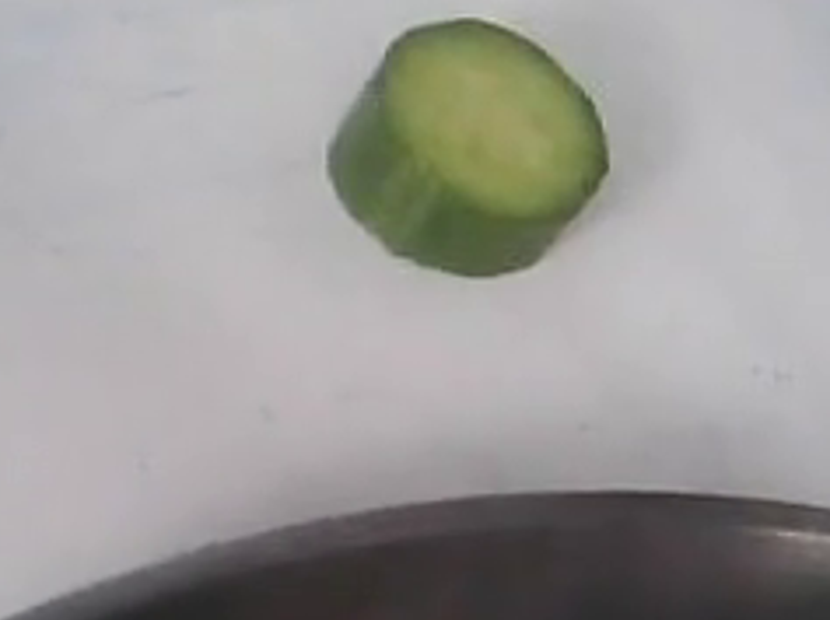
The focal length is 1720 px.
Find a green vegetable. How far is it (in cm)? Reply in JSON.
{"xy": [467, 155], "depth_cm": 18.0}
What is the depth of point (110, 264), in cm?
17.6
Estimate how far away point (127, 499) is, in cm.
16.2
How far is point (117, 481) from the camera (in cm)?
16.3
